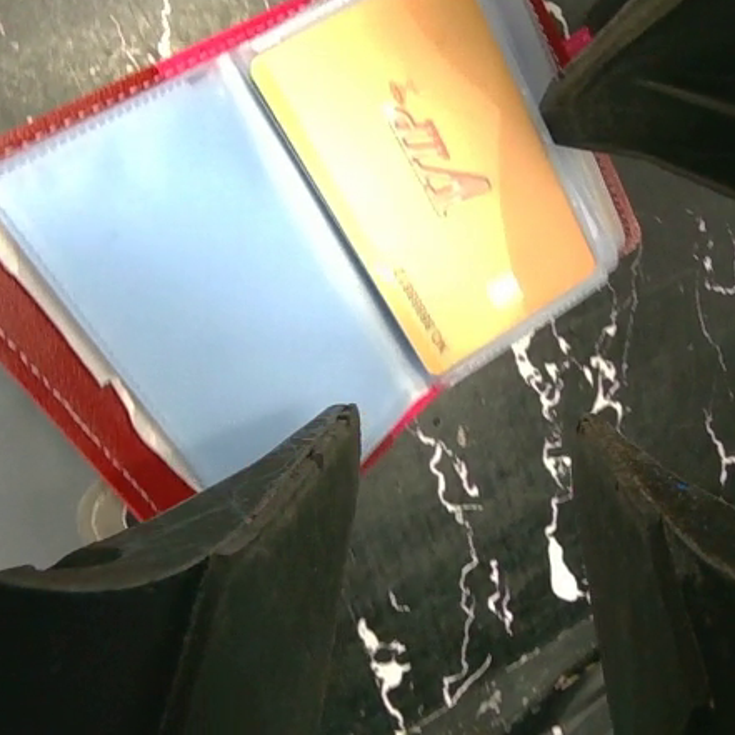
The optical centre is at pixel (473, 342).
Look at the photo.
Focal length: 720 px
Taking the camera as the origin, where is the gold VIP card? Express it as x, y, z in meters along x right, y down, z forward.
[-0.020, -0.059, 0.166]

